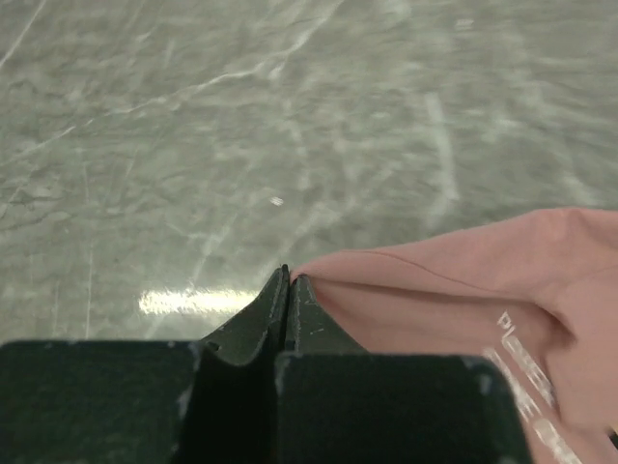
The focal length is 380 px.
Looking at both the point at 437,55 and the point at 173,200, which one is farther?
the point at 437,55

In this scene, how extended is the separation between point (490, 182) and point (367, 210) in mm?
110

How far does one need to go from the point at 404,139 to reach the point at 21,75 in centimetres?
32.7

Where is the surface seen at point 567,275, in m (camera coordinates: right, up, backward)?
(0.159, -0.025, -0.230)

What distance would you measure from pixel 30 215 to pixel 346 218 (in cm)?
24.3

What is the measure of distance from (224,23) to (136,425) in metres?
0.379

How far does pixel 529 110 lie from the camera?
341mm

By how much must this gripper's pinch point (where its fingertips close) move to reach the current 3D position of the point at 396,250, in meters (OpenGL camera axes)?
(0.052, 0.009, -0.047)

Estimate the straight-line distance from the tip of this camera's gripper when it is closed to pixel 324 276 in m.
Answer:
0.039

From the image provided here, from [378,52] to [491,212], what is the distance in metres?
0.176

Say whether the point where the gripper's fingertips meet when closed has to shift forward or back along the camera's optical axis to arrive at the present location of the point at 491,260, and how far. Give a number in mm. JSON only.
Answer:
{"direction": "forward", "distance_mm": 62}

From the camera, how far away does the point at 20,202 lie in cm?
28.7

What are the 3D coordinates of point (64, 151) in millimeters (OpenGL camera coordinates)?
(-195, 67, -300)

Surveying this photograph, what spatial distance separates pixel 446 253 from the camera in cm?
20.4

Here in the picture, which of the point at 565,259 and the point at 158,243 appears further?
the point at 158,243

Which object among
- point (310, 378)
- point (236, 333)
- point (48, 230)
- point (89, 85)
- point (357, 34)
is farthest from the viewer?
point (357, 34)

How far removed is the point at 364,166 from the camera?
12.39 inches

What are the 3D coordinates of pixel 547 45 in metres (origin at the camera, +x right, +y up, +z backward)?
(0.232, 0.182, -0.361)

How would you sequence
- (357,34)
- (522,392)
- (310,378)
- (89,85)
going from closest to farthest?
1. (310,378)
2. (522,392)
3. (89,85)
4. (357,34)

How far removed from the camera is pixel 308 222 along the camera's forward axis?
299 mm

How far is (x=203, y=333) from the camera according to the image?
272mm

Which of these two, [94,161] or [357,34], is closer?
[94,161]

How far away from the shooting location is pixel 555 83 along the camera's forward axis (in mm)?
351

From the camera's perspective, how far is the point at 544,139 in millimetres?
334

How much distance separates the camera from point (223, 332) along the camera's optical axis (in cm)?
8.6

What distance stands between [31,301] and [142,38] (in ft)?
0.775

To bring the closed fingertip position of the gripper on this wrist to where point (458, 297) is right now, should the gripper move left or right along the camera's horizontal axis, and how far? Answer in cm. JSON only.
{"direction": "right", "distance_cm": 9.2}
